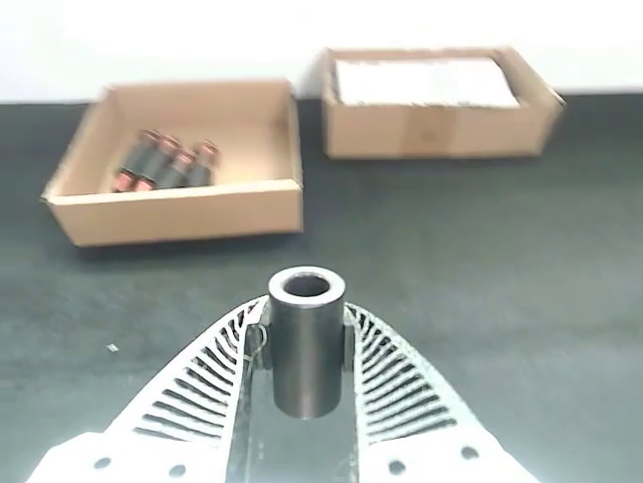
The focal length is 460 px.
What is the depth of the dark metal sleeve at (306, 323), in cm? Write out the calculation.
Physical size ≈ 4.2 cm
Edge pixels: (306, 267), (306, 418)
Size in pixels = 418 - 267 = 151 px
Depth = focal length × physical size / size in pixels = 460 × 4.2 / 151 = 12.8 cm
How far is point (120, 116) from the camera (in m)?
0.399
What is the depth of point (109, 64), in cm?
43.1
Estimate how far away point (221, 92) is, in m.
0.402
